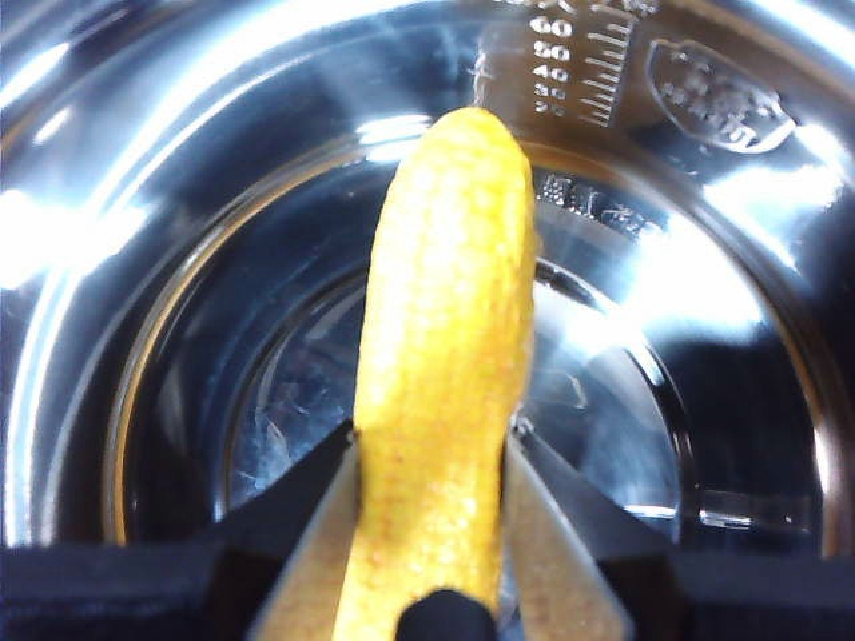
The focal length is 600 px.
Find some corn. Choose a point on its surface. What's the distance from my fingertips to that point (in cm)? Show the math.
Where the fingertips would meet: pixel (437, 434), depth: about 13.4 cm
Corn: pixel (446, 330), depth: about 11.3 cm
Forward = object depth - fingertip depth = 11.3 - 13.4 = -2.1 cm
Right of the fingertips: about 0.2 cm
Down from the fingertips: about -2.4 cm
Total distance = sqrt(forward^2 + right^2 + down^2) = sqrt((-2.1)^2 + 0.2^2 + (-2.4)^2) = 3.2 cm
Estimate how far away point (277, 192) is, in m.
0.164
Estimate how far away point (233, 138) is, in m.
0.147
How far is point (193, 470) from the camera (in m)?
0.186
